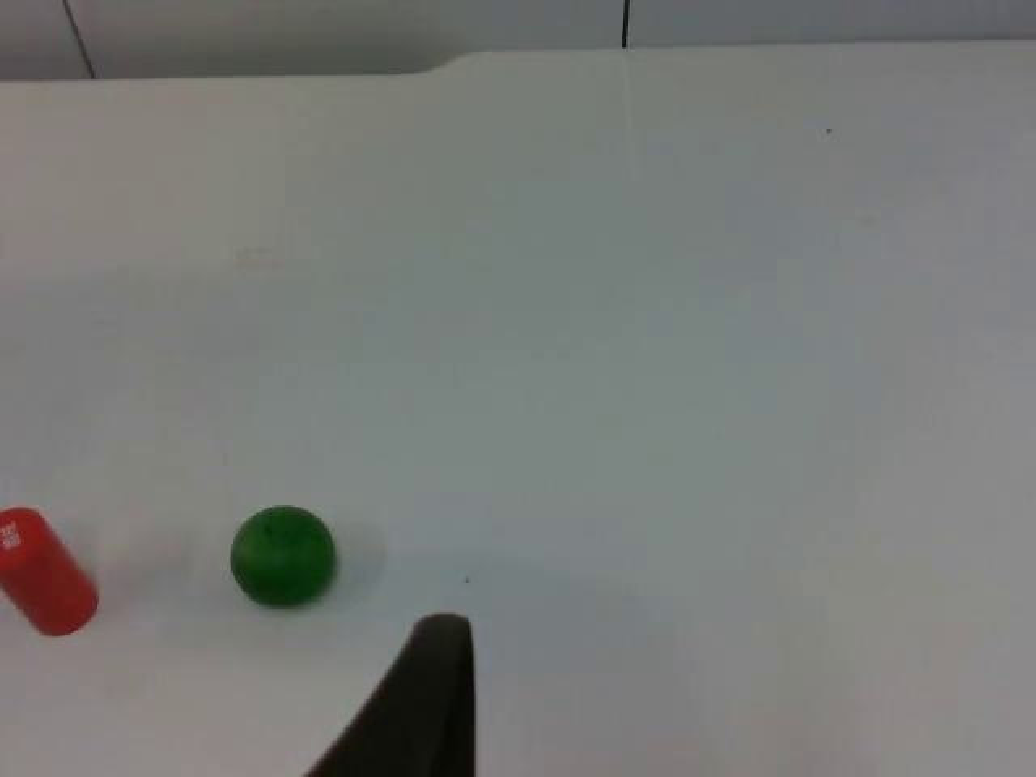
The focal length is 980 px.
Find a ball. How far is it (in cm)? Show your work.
Pixel: (284, 556)
Opposite edges: (230, 556), (337, 556)
Size in pixels = 337 − 230 = 107 px
Physical size ≈ 4.4 cm
Distance from the camera = focal length × physical size / size in pixels = 980 × 4.4 / 107 = 40.3 cm
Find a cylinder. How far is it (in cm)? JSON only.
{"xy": [44, 570], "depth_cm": 39.7}
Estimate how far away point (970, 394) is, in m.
0.513
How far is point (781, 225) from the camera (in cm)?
60.2
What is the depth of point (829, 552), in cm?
45.1
